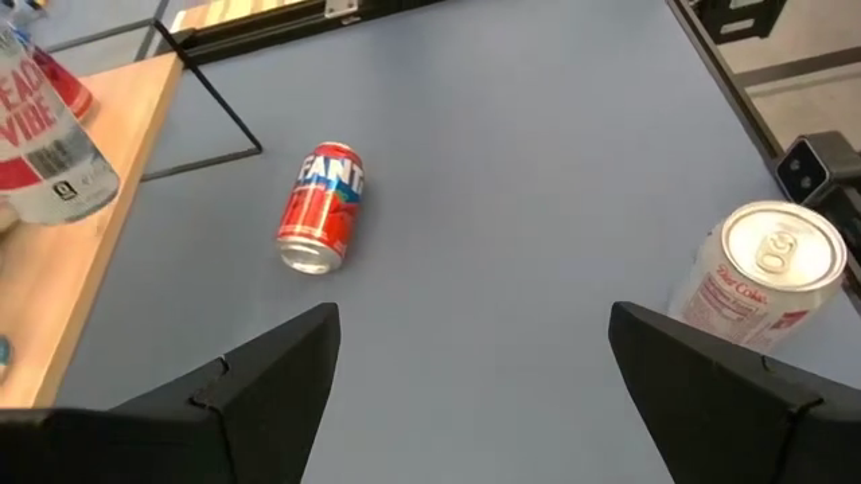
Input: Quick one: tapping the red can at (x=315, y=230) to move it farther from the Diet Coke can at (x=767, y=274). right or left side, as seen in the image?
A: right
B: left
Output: A
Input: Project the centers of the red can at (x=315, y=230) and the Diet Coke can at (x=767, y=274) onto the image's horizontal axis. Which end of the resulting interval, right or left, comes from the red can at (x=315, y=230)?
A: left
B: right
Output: A
